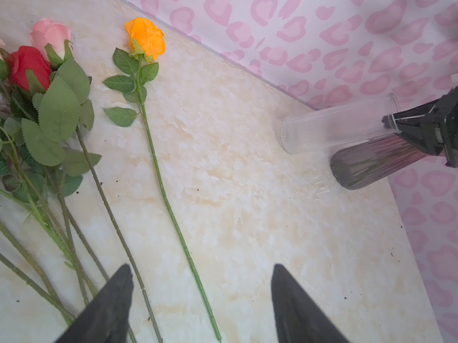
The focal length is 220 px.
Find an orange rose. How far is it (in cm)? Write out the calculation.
Pixel: (145, 35)
Edges: (129, 43), (163, 34)
Size in pixels = √((163 − 129)² + (43 − 34)²) = 35 px
Real size ≈ 6.2 cm
Depth = focal length × real size ÷ size in pixels = 220 × 6.2 ÷ 35 = 39.0 cm
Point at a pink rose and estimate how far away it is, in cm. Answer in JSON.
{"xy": [49, 32], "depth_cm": 30.1}
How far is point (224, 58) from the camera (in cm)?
56.8
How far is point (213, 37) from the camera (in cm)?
55.3
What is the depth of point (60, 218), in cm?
26.7
